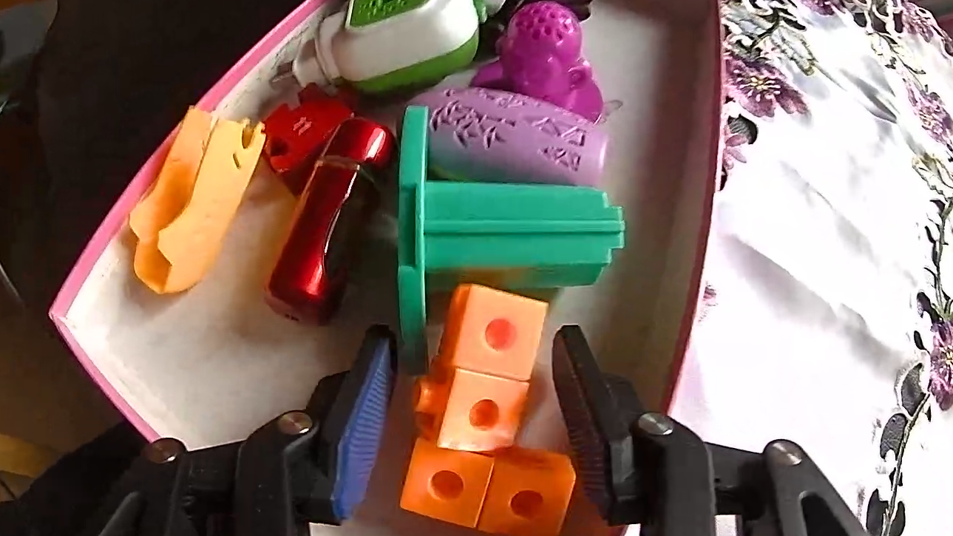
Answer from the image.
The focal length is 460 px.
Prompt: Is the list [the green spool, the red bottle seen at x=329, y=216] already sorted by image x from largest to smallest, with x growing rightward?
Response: yes

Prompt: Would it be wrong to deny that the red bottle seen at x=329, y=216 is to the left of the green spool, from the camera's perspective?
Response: yes

